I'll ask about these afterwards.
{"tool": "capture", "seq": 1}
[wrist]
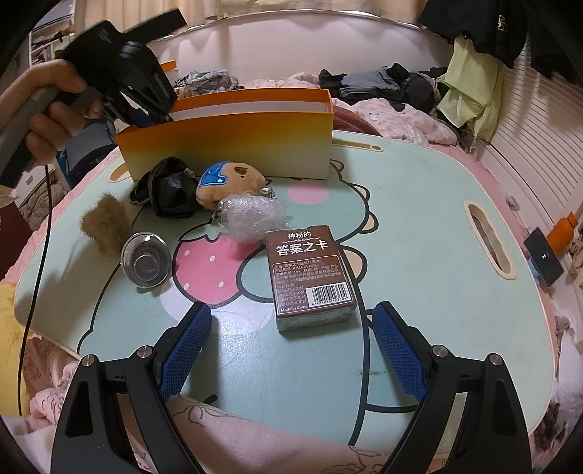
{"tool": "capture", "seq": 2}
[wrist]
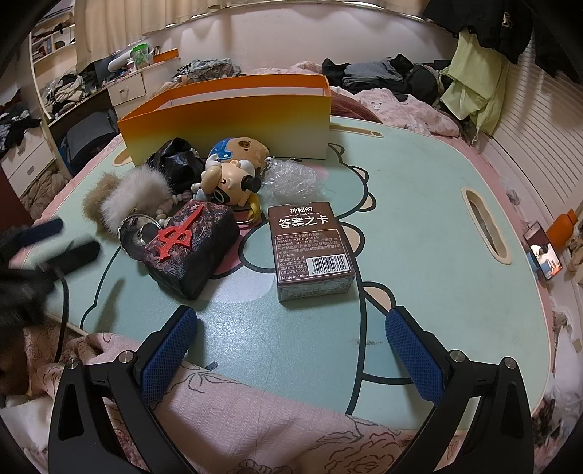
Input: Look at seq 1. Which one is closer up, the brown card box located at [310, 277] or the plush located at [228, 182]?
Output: The brown card box sits closer.
